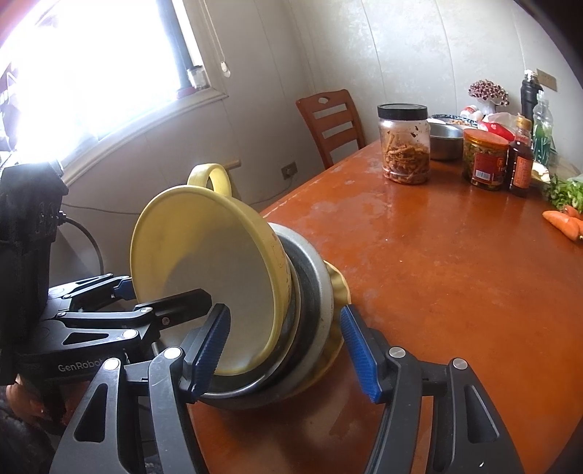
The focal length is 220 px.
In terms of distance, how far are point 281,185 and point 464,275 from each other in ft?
3.917

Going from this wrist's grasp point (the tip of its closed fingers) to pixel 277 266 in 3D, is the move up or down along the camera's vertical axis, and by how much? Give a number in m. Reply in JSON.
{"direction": "up", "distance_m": 0.028}

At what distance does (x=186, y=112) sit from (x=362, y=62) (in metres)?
0.943

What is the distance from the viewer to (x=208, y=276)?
144mm

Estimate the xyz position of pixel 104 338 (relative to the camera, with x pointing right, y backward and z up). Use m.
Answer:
(-0.086, -0.073, -0.042)

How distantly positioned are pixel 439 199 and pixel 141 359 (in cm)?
40.5

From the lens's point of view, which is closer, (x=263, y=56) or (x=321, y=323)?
(x=321, y=323)

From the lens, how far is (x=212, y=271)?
0.467 feet

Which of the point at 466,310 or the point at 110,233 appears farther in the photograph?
the point at 110,233

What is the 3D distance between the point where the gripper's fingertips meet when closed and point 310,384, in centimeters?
5.7

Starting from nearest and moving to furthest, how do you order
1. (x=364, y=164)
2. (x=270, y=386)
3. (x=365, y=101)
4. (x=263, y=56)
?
(x=270, y=386), (x=364, y=164), (x=263, y=56), (x=365, y=101)

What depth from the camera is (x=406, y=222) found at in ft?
0.915

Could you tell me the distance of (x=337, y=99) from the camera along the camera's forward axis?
1.024 metres

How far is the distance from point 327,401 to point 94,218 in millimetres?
954

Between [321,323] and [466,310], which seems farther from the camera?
[466,310]

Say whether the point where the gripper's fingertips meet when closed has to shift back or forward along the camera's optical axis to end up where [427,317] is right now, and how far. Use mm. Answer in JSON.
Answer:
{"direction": "forward", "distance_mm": 44}

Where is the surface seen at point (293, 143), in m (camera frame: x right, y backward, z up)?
(0.035, -1.233, 0.627)

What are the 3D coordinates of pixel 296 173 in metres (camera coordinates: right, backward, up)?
(0.057, -1.338, 0.468)

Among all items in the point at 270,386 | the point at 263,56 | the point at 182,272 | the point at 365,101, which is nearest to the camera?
the point at 270,386

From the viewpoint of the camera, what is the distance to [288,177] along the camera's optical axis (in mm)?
1303

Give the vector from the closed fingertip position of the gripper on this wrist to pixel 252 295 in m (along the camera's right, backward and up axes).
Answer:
(-0.022, -0.003, 0.009)

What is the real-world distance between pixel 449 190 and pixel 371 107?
3.376ft

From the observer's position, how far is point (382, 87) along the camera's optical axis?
2.942ft

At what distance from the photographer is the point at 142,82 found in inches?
24.28

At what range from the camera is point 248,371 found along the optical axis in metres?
0.116

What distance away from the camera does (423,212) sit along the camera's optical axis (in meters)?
0.284
